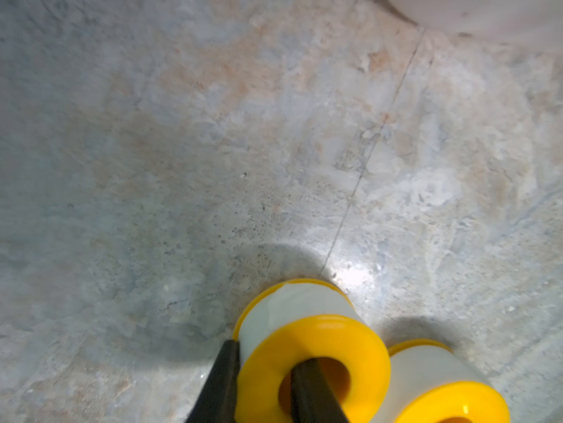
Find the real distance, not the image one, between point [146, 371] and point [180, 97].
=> 11.4 centimeters
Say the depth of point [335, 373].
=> 8.3 centimeters
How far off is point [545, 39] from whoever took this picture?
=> 9.6 centimeters
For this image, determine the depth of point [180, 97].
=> 8.5 centimeters
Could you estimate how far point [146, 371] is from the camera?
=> 10.5 centimeters
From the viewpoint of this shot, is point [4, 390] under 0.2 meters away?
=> yes
